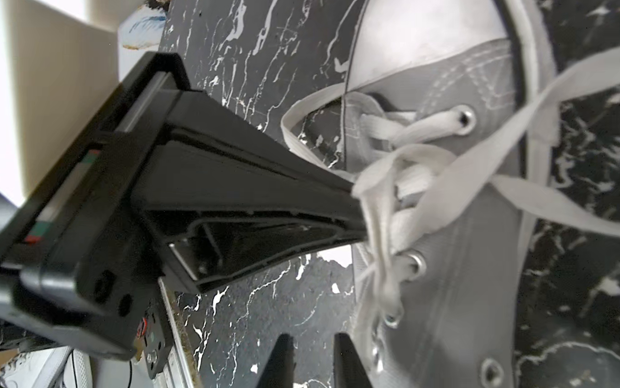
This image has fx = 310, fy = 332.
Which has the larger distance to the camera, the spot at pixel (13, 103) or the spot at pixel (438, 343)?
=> spot at pixel (438, 343)
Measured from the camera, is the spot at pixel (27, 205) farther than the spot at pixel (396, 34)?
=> no
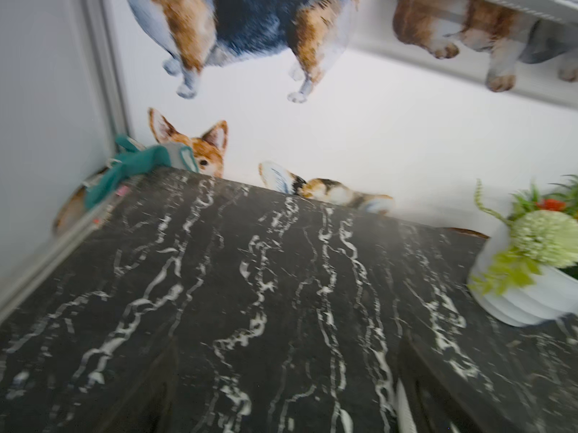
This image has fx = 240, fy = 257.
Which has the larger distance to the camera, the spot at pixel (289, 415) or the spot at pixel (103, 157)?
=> spot at pixel (103, 157)
